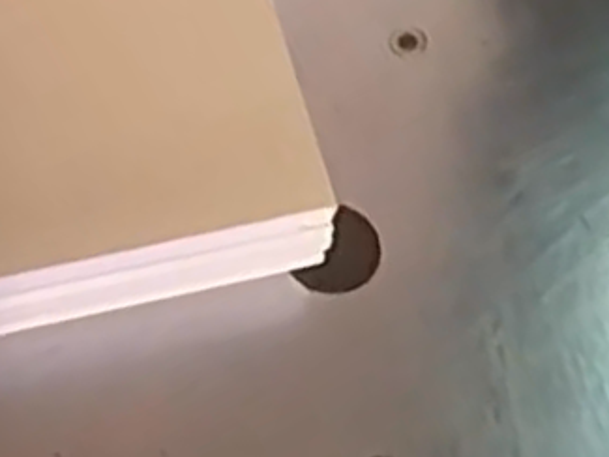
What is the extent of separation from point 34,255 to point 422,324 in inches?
6.65

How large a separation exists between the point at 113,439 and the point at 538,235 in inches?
7.99

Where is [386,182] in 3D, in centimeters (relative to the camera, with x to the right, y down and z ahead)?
(3.5, -2.0, 56.3)

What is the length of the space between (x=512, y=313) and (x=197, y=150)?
0.15m

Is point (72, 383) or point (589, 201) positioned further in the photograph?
point (589, 201)

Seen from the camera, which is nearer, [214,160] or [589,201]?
[214,160]

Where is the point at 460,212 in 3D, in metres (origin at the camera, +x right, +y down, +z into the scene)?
(0.066, -0.006, 0.564)

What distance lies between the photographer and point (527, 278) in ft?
1.82

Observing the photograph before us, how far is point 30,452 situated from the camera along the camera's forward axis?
0.50m

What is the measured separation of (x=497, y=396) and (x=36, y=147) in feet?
0.70

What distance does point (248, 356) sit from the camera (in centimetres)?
52.8

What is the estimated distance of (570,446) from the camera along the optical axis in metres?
0.52

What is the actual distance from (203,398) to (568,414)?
148 mm

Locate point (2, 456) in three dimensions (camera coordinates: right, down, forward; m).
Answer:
(-0.121, 0.091, 0.496)

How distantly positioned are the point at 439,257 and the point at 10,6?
0.21m

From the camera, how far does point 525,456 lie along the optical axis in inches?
20.42

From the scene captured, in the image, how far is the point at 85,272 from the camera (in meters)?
0.48

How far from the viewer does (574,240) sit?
56.2 centimetres

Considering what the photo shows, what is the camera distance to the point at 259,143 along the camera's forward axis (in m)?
0.51

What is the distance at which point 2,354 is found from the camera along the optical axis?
0.51 metres
